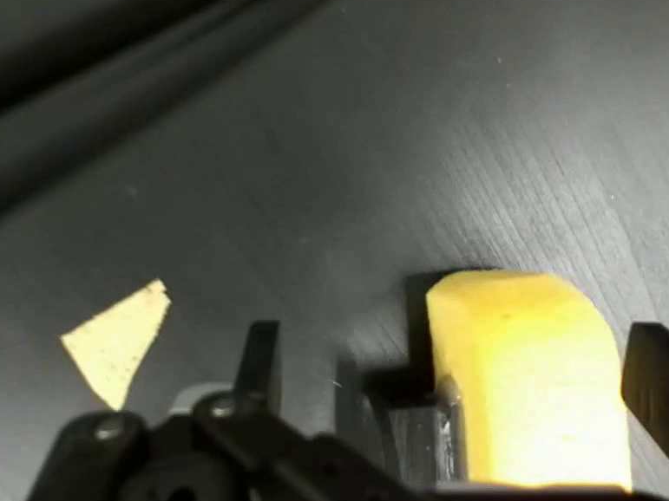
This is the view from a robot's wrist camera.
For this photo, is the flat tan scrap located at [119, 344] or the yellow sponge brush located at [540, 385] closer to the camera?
It looks like the yellow sponge brush is nearer.
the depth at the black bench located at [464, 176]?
The camera is 28 centimetres from the black bench located at [464, 176].
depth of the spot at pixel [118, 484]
Roughly 10 centimetres.
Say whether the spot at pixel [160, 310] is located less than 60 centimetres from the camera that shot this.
yep
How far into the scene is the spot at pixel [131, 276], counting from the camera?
Estimated at 27 centimetres.
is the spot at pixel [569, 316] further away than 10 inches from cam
nope
